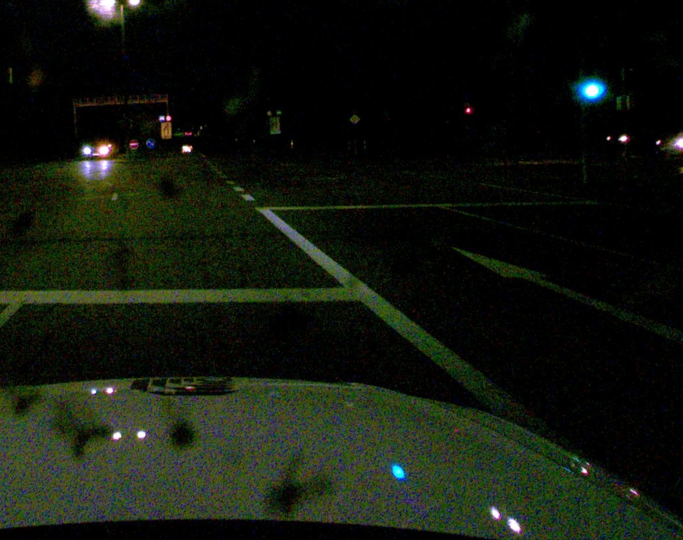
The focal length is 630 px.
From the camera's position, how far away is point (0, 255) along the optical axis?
7.77 meters

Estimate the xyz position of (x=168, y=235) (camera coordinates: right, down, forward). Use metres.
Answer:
(-2.67, -0.46, 9.83)

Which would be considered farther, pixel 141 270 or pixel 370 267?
pixel 370 267

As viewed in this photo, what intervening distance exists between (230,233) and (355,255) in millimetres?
2471

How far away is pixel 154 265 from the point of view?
7494 mm

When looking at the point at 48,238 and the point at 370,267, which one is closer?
the point at 370,267

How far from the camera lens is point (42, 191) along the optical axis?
17.8 m

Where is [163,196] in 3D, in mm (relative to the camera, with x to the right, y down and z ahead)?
(-4639, -1802, 16369)

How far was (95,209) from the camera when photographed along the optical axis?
13.2 m

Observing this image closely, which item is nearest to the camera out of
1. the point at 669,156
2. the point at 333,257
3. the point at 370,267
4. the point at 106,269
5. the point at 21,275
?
the point at 21,275

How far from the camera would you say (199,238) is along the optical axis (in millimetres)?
9639

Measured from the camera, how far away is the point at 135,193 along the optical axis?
17417mm

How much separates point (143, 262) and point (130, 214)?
16.8ft

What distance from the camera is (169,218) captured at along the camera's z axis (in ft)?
38.4

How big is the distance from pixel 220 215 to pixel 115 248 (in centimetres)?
402

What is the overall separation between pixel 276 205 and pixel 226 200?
5.86 feet

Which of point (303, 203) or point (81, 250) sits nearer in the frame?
point (81, 250)

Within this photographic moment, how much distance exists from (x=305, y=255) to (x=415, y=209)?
224 inches

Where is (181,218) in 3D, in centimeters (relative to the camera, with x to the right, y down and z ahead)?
(-295, -87, 1176)

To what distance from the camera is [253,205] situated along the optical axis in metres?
14.2

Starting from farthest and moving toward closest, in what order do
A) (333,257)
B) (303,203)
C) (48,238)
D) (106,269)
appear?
1. (303,203)
2. (48,238)
3. (333,257)
4. (106,269)

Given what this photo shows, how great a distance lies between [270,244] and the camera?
30.3ft

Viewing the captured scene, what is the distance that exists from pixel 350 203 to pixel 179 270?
802cm
